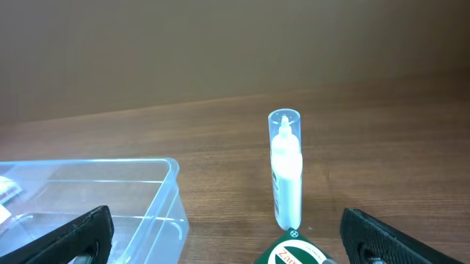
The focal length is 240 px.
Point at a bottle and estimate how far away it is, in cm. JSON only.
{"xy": [284, 117], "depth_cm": 21.4}
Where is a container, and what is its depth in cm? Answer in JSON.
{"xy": [57, 189], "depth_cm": 32.2}
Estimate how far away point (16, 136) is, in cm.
64.1
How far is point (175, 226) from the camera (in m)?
0.27
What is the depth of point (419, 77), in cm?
52.9
